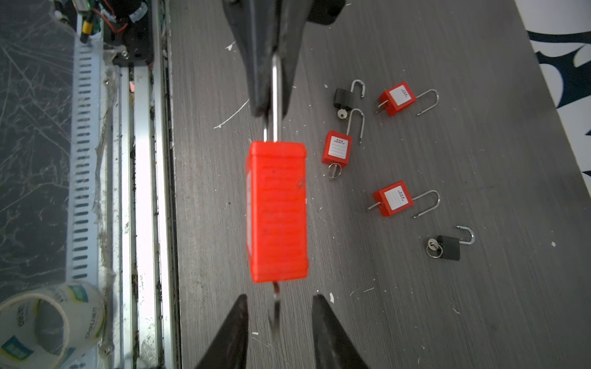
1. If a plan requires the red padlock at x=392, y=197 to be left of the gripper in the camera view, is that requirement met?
no
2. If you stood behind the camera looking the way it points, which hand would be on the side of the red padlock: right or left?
right
